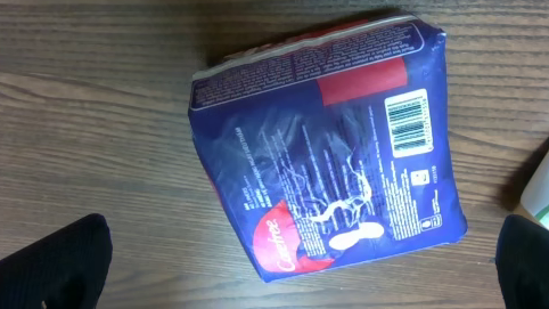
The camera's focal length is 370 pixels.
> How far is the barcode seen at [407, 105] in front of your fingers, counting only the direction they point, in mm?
75 millimeters
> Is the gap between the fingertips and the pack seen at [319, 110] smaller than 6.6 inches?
yes
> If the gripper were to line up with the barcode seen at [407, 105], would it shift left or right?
right
